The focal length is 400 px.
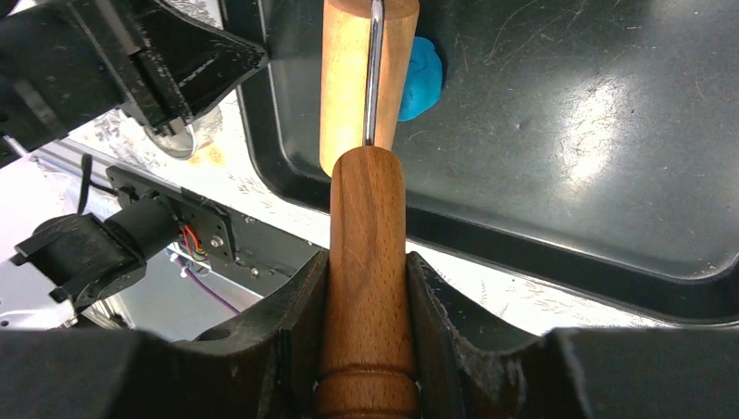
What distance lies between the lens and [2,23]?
0.612 ft

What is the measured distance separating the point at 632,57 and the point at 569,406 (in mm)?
213

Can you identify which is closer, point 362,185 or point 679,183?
point 362,185

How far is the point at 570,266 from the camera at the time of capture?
0.852 ft

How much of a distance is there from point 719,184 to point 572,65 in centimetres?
9.7

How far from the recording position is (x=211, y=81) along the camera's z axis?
259 millimetres

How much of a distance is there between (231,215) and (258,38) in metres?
0.209

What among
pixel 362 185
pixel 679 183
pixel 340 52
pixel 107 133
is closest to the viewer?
pixel 362 185

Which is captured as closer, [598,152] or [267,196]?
[598,152]

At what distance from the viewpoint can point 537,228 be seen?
266 mm

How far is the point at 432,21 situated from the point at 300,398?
210 mm

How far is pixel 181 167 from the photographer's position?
0.430 m

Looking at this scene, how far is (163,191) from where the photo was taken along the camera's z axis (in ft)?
1.518

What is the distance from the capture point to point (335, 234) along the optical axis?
134 mm

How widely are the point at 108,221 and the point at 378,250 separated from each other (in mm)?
419

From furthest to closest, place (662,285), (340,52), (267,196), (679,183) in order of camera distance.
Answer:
(267,196), (662,285), (679,183), (340,52)

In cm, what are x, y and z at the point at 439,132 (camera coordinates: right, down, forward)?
(4.6, -5.1, 26.3)

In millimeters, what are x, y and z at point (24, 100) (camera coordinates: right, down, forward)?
(-163, -51, 187)

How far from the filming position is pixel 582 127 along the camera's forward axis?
0.220 meters

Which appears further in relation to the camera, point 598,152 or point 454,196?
point 454,196

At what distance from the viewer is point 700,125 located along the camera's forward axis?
7.62 inches

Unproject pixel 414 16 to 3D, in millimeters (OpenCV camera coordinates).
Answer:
(19, -82, 169)

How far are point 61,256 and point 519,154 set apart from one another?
0.404m
